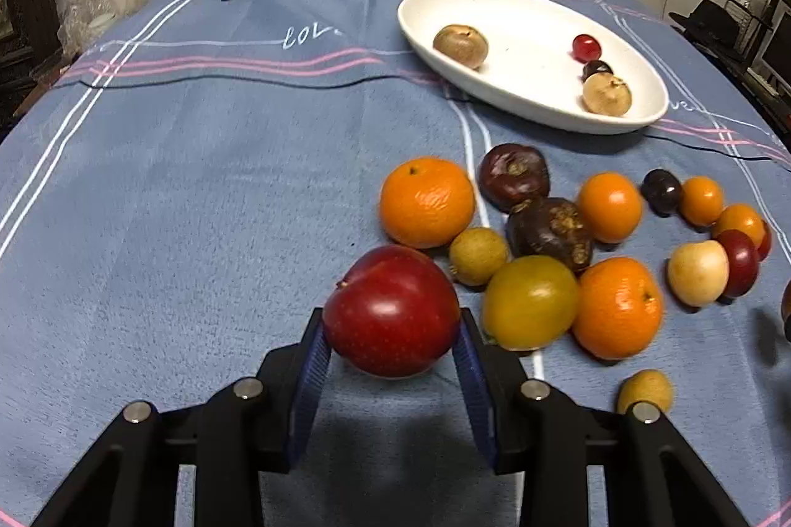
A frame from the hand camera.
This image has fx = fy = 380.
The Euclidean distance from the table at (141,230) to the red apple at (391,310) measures 6.2 inches.
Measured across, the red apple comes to 1.4 inches.
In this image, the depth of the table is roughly 6.9 inches.
